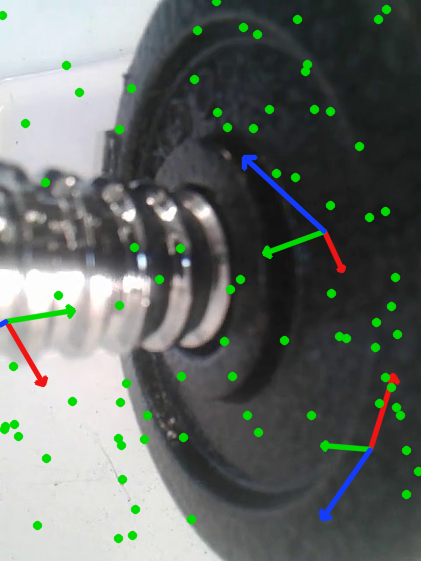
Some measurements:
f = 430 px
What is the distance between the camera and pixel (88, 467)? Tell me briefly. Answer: Pixel (88, 467) has a depth from the camera of 26.3 cm.
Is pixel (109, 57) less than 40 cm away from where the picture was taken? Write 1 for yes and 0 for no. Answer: 1
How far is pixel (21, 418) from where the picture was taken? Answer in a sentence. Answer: The estimated depth of pixel (21, 418) from the camera is 27.4 cm.
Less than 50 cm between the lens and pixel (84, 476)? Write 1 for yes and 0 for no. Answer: 1
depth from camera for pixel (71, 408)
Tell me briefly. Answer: The photo places pixel (71, 408) at a depth of 27.0 cm.
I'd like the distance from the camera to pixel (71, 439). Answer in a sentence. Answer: From where the picture was taken, pixel (71, 439) is about 26.7 cm away.
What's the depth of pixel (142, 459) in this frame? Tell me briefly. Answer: The z-distance from the camera to pixel (142, 459) is 25.8 cm.
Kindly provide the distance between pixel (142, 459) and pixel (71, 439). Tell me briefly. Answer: The Euclidean distance from pixel (142, 459) to pixel (71, 439) measures 4.6 cm.
